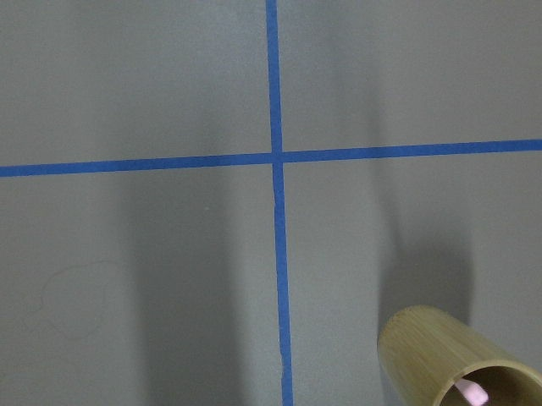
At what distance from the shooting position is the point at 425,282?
0.358m

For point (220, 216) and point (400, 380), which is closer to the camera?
point (400, 380)

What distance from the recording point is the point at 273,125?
1.178 feet

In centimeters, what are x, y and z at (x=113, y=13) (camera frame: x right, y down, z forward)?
(-14.7, -17.5, 36.1)

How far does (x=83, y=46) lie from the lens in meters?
0.362

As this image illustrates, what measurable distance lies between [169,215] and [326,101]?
0.584 feet

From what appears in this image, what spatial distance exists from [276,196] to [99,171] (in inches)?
6.54

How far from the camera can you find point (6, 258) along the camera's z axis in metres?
0.368

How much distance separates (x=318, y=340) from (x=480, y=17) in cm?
32.9

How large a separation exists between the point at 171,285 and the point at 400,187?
23.0cm

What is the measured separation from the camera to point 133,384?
1.205 ft

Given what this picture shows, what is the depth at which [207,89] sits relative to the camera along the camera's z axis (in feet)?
1.181

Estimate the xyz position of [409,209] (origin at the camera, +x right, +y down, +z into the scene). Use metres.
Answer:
(0.125, 0.007, 0.357)

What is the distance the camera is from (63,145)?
0.365m

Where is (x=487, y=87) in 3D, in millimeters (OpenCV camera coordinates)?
(195, -103, 353)

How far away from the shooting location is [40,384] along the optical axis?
0.370 metres

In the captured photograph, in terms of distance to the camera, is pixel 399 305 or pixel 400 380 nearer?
pixel 400 380

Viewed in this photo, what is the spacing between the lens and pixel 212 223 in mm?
363

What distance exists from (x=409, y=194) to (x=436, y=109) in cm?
8.1

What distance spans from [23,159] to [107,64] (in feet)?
0.390
